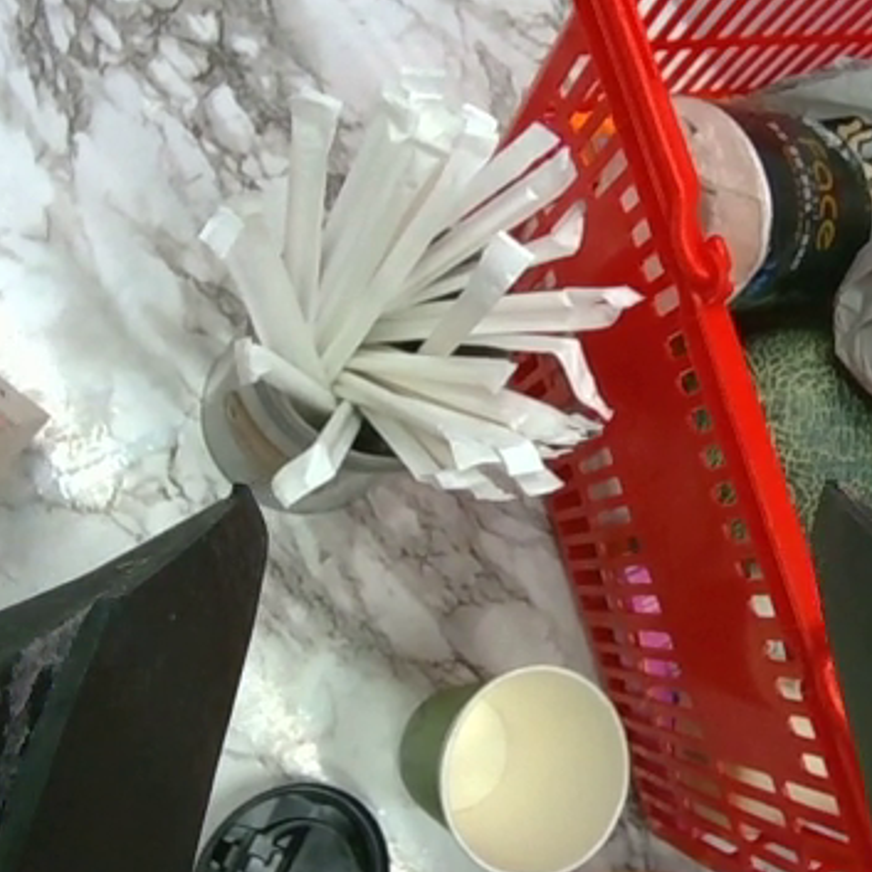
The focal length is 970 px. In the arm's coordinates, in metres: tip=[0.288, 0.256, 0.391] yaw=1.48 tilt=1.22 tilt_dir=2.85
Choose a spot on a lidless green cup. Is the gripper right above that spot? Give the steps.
Lidless green cup: at (515, 762)
Where the gripper would land: (201, 638)
Offset right in the image ≈ 0.141 m
Offset up in the image ≈ -0.058 m
Image right, in the arm's axes = (cos(yaw), sin(yaw)) = (cos(1.48), sin(1.48)) = (0.091, 0.996)
Image up, in the arm's axes = (-sin(yaw), cos(yaw)) = (-0.996, 0.091)
Move = offset right × image right + offset up × image up = 0.141 × (0.091, 0.996) + (-0.058) × (-0.996, 0.091) = (0.071, 0.135) m
Goal = tip + move = (0.288, 0.256) + (0.071, 0.135) = (0.359, 0.391) m
Length of the move = √(0.071² + 0.135²) = 0.153 m
Lined up (within 0.02 m)? 0.153 ≥ 0.02, so no
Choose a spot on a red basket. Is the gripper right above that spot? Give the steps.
Red basket: at (685, 557)
Where the gripper would land: (201, 638)
Offset right in the image ≈ 0.179 m
Offset up in the image ≈ 0.030 m
Image right, in the arm's axes = (cos(yaw), sin(yaw)) = (cos(1.48), sin(1.48)) = (0.091, 0.996)
Image up, in the arm's axes = (-sin(yaw), cos(yaw)) = (-0.996, 0.091)
Move = offset right × image right + offset up × image up = 0.179 × (0.091, 0.996) + 0.030 × (-0.996, 0.091) = (-0.014, 0.181) m
Goal = tip + move = (0.288, 0.256) + (-0.014, 0.181) = (0.274, 0.437) m
Length of the move = √((-0.014)² + 0.181²) = 0.182 m
Lined up (within 0.02 m)? 0.182 ≥ 0.02, so no
